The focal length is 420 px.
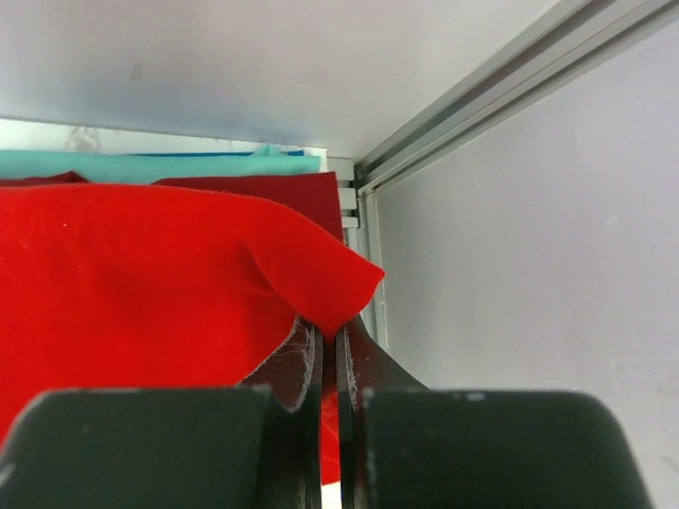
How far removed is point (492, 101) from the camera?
27.3 cm

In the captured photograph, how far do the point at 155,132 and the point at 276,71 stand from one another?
124 millimetres

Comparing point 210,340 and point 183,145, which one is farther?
point 183,145

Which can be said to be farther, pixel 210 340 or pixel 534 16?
pixel 534 16

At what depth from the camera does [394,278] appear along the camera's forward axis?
410 millimetres

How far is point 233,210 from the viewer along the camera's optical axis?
147 mm

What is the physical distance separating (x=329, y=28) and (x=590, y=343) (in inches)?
8.90

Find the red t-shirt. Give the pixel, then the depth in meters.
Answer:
(138, 276), 0.169 meters

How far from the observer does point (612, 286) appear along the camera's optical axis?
8.62 inches

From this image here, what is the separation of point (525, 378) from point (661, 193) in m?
0.137

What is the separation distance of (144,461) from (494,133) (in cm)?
30.3

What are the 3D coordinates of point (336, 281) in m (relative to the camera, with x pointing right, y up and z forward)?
(0.000, -0.008, 0.128)

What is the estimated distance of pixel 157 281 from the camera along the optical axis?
0.556 ft

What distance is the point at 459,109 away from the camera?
297mm

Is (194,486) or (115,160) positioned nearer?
(194,486)

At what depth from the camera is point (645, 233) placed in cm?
20.3

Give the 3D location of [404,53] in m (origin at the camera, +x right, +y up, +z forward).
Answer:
(0.041, 0.122, 0.250)

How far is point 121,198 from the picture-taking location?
0.524 ft
